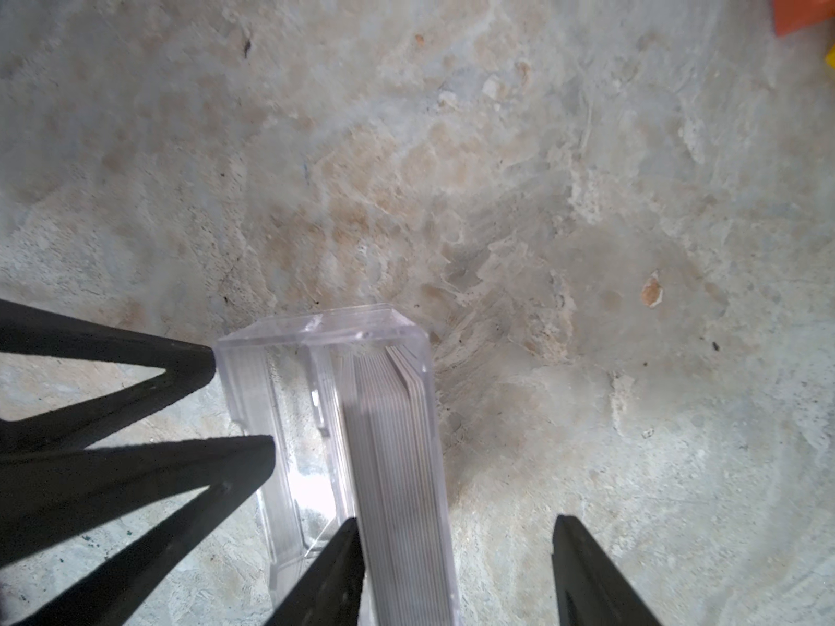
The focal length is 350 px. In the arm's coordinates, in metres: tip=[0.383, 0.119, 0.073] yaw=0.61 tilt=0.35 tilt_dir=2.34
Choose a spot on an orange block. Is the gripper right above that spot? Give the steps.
Orange block: at (798, 20)
Going straight down, the gripper lands at: (471, 438)
Error right in the image ≈ 0.107 m
Error up in the image ≈ 0.143 m
Image right, in the arm's axes = (cos(yaw), sin(yaw)) = (cos(0.61), sin(0.61)) = (0.820, 0.573)
Image up, in the arm's axes = (-sin(yaw), cos(yaw)) = (-0.573, 0.820)
Move = error right × image right + error up × image up = 0.107 × (0.820, 0.573) + 0.143 × (-0.573, 0.820) = (0.006, 0.179) m
Target = tip + move = (0.383, 0.119) + (0.006, 0.179) = (0.389, 0.298) m
Length of the move = √(0.006² + 0.179²) = 0.179 m
Lined up (within 0.02 m)? 0.179 ≥ 0.02, so no
